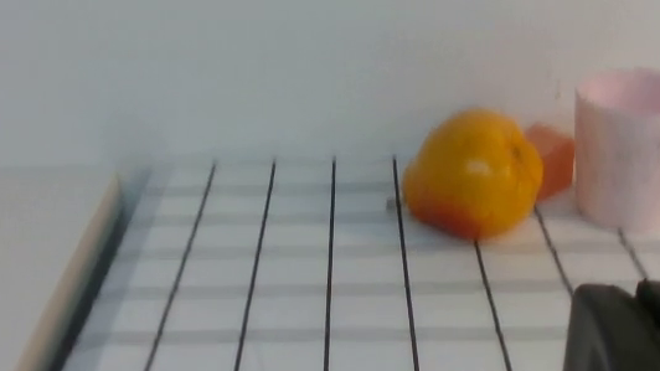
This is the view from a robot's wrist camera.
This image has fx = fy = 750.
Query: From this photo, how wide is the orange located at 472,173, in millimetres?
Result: 82 mm wide.
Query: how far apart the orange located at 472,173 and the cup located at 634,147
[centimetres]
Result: ~11 cm
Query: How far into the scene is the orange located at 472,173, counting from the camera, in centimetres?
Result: The orange located at 472,173 sits about 48 cm away.
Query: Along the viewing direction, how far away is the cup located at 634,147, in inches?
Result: 19 in from the camera.
